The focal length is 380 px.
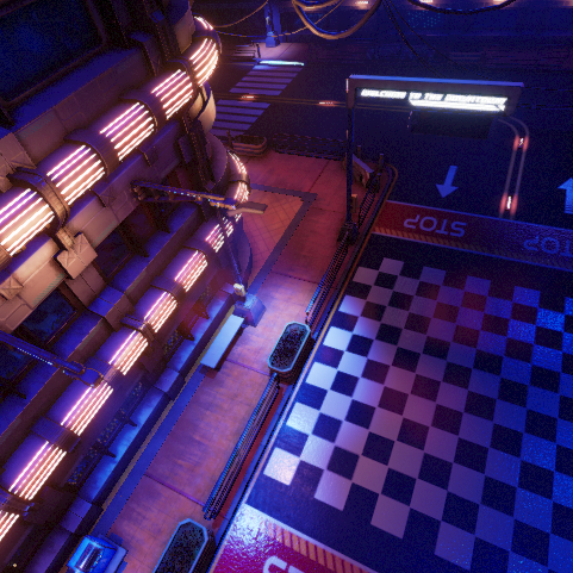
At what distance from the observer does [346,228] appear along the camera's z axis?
60.3ft

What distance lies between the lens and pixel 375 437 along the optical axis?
1274 cm

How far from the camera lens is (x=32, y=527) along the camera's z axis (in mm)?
9581

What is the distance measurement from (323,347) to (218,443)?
18.0ft

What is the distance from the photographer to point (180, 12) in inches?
433

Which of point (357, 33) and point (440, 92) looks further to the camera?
point (357, 33)

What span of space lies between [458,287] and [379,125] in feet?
46.7

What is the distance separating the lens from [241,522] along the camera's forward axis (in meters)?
11.4

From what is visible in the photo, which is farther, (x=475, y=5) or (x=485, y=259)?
(x=475, y=5)

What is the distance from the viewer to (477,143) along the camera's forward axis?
23.4 metres

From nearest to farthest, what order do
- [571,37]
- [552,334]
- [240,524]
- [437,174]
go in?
[240,524], [552,334], [437,174], [571,37]

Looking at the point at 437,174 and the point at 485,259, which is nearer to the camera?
the point at 485,259

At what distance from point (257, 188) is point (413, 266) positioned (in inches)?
401

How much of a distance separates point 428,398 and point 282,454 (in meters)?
5.52

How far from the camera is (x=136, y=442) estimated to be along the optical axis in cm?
1289

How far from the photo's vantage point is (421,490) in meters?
11.5

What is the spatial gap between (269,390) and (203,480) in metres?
3.71

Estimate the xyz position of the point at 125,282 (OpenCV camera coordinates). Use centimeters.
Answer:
(-471, -7, 1103)

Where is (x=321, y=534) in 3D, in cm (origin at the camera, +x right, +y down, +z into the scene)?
(104, 750, 1099)

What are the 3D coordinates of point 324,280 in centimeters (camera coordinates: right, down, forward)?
(155, -19, 1585)

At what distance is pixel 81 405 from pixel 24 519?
3356 mm

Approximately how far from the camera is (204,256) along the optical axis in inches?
498

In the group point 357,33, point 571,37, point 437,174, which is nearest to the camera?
point 437,174
